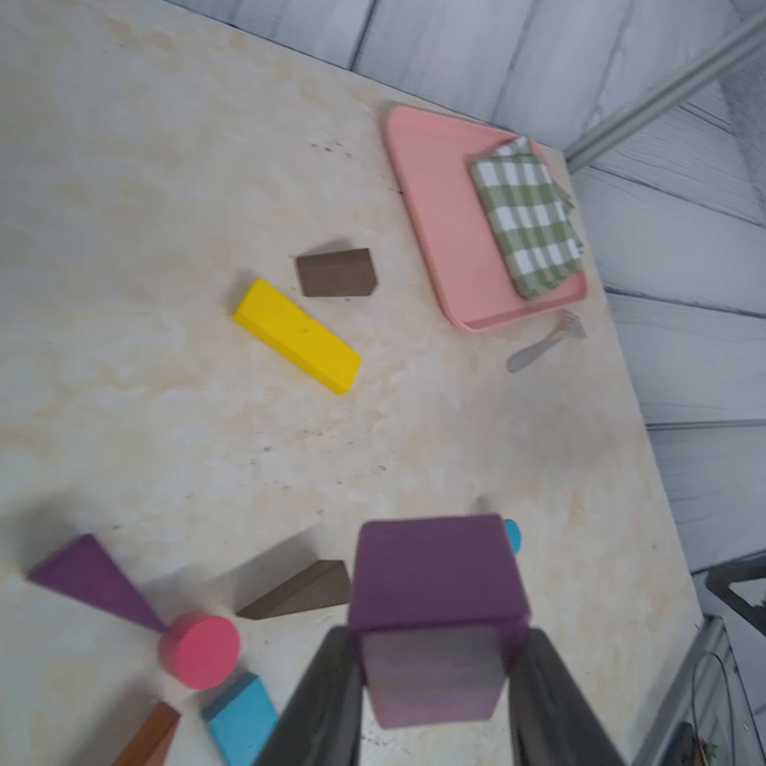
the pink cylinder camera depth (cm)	22.2
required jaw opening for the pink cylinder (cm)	3.7
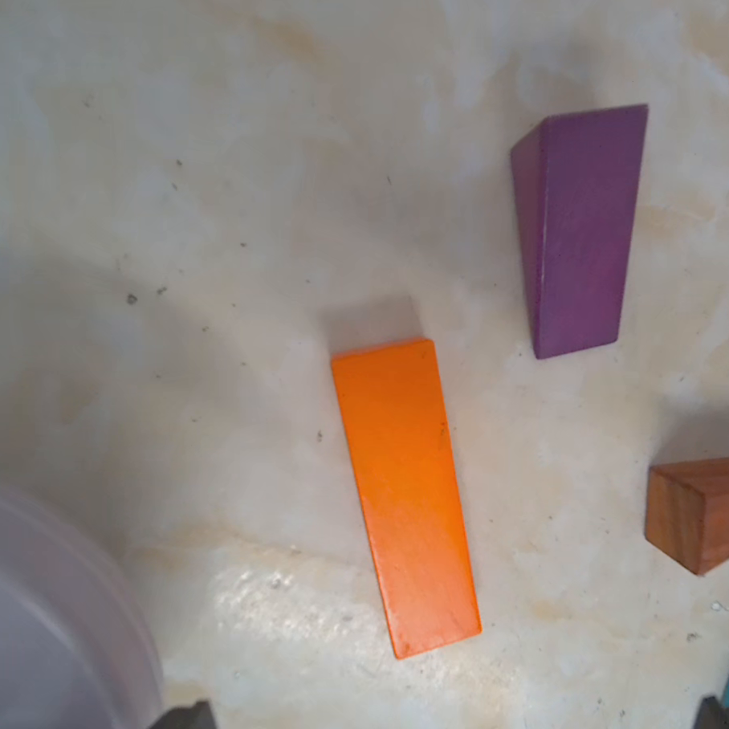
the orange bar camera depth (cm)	15.0
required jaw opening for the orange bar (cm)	2.8
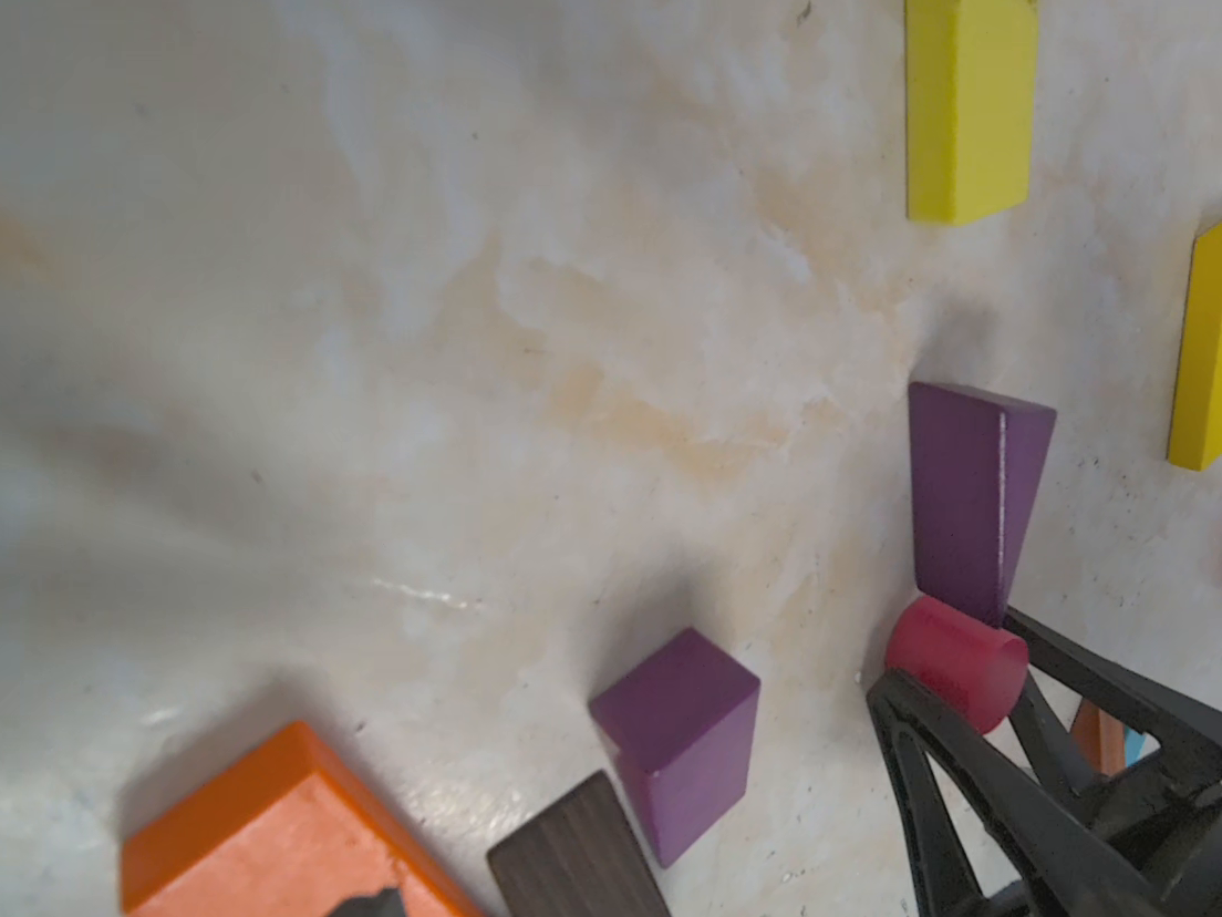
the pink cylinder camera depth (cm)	21.4
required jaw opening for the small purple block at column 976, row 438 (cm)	3.0
